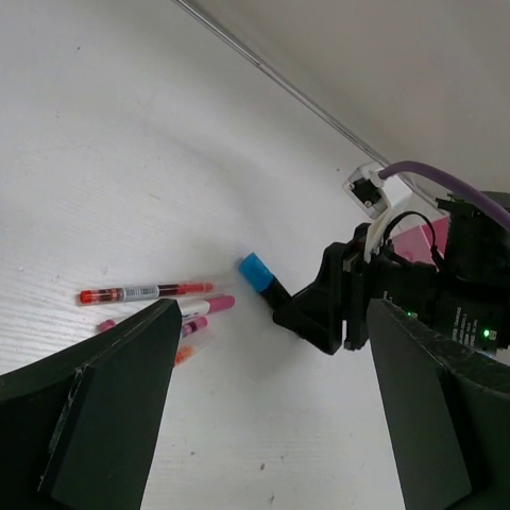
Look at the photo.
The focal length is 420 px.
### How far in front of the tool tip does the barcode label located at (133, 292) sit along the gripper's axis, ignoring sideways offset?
10.1 centimetres

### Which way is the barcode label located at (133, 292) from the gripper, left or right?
left

